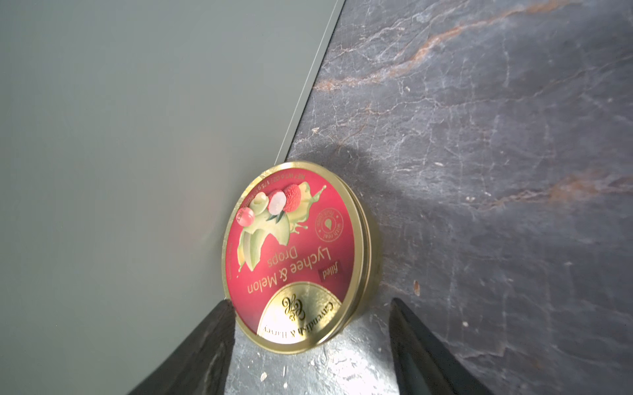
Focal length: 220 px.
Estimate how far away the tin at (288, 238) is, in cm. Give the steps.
Actual span ≈ 9.7 cm
Endpoints: (261, 173), (331, 337)
Span in the image = √((331 − 261)² + (337 − 173)²) = 178 px
Distance = focal length × actual span / span in the image = 220 × 9.7 / 178 = 12.0 cm
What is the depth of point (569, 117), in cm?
10.7
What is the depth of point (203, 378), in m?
0.07
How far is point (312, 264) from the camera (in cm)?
11.5
